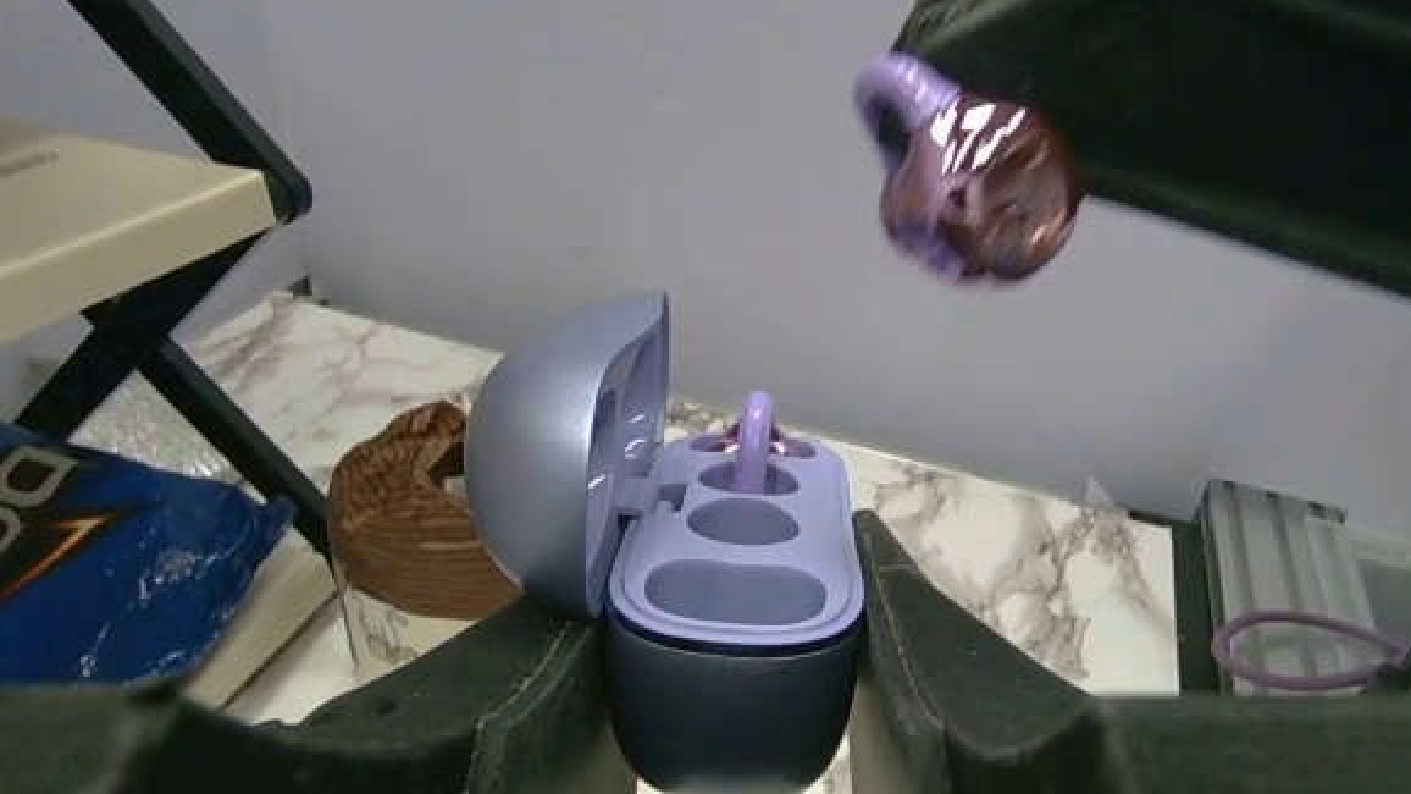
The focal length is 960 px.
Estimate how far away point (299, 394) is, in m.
0.659
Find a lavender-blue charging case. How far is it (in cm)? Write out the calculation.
Location: (723, 597)
Opposite edges: (550, 333), (831, 757)
Span in pixels = √((831 − 550)² + (757 − 333)²) = 509 px
True span ≈ 5.4 cm
Distance from the camera = focal length × true span / span in pixels = 960 × 5.4 / 509 = 10.2 cm
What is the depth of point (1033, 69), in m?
0.098
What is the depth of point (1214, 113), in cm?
10.0
